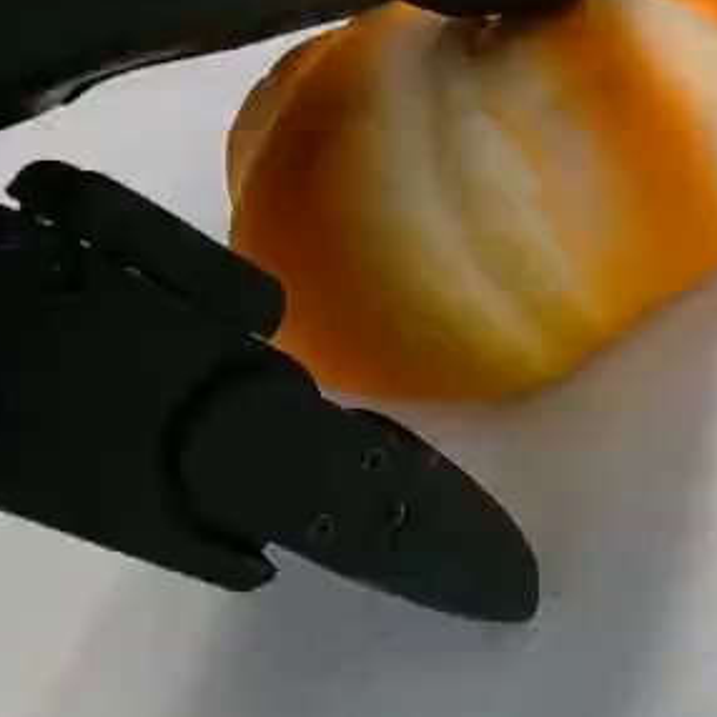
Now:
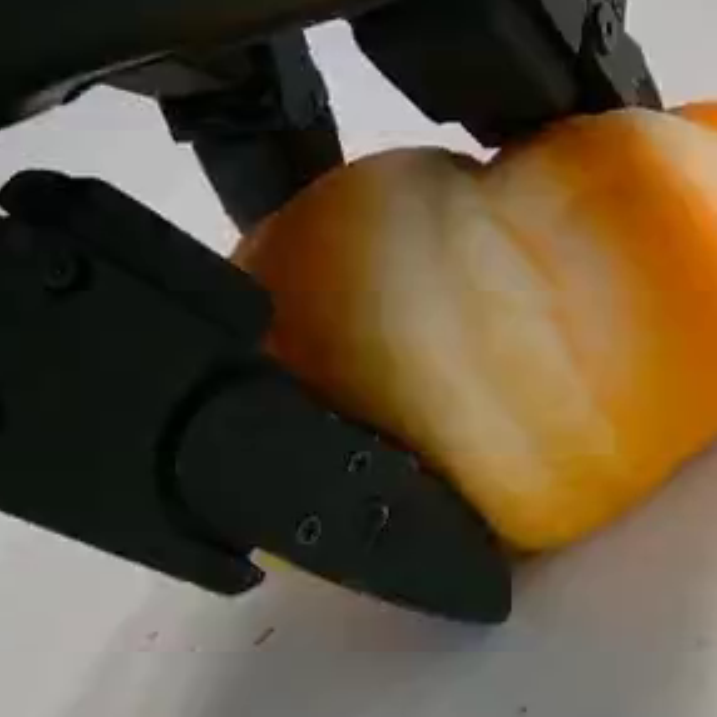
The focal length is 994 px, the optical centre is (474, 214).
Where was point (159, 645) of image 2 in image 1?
hidden
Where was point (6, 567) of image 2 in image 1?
hidden
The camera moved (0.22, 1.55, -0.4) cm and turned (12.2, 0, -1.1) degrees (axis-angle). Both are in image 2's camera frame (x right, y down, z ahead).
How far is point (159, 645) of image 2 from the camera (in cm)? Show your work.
In image 1: hidden, so can't triangulate
Depth ≈ 15.8 cm
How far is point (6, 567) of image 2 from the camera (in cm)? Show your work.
In image 1: hidden, so can't triangulate
Depth ≈ 19.4 cm
